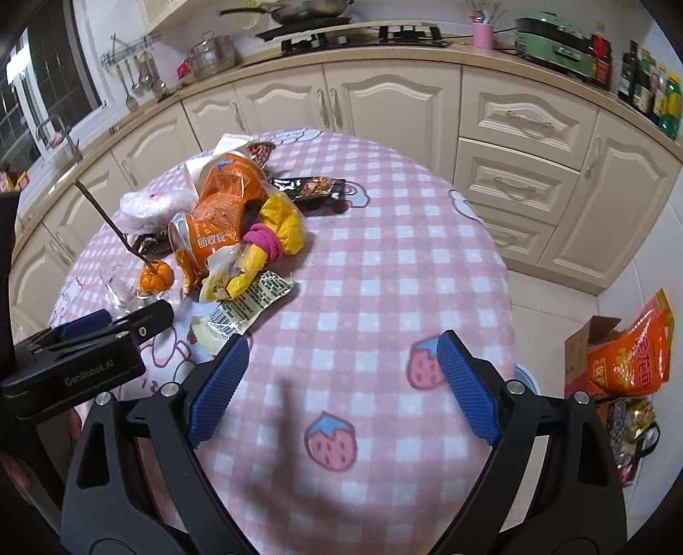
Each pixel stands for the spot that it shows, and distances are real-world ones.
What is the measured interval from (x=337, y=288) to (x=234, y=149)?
194 mm

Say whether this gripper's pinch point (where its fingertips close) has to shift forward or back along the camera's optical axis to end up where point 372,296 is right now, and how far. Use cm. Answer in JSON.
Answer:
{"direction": "forward", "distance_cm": 3.1}

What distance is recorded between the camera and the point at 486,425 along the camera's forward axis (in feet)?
0.201

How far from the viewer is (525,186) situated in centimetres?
64.0

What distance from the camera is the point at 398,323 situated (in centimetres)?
14.6

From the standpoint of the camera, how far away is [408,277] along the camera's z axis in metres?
0.165

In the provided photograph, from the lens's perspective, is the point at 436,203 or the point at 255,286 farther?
the point at 436,203

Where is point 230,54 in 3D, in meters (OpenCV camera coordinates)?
(-0.647, -1.202, 1.058)

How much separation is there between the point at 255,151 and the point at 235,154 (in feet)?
0.224

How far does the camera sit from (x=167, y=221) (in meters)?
0.218

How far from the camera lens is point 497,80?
456 mm

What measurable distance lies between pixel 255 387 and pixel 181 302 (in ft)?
0.327

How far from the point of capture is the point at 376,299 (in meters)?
0.158

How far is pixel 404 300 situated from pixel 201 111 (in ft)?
4.109

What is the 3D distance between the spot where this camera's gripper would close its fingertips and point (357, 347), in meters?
0.017

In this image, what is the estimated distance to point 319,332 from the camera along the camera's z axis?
0.150 meters

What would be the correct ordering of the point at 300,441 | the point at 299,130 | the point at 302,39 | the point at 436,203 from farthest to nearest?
the point at 302,39
the point at 299,130
the point at 436,203
the point at 300,441

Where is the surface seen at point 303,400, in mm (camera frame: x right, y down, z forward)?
(-21, 72, 125)

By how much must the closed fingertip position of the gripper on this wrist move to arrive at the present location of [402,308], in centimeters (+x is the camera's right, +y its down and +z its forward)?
(3.4, -1.0, 2.2)

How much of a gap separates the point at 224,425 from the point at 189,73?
186.2 centimetres

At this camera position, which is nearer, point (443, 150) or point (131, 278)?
point (131, 278)

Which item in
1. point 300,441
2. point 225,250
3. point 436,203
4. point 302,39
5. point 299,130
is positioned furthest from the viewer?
point 302,39

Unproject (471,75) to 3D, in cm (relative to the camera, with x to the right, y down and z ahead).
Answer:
(32.4, -47.4, 48.4)

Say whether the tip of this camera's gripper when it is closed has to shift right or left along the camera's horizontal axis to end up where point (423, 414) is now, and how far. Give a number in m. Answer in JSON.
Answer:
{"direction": "right", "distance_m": 0.039}

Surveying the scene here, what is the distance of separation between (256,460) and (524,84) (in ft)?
2.651

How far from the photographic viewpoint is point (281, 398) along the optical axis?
126mm

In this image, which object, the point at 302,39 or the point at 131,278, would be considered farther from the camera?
the point at 302,39
